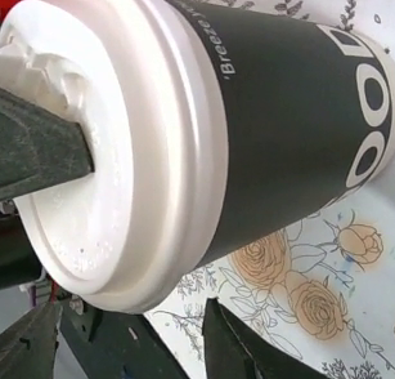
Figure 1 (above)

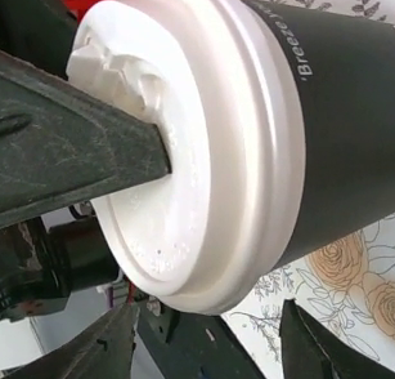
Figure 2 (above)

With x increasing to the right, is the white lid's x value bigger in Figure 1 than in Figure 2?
no
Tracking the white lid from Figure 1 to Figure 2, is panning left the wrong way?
yes
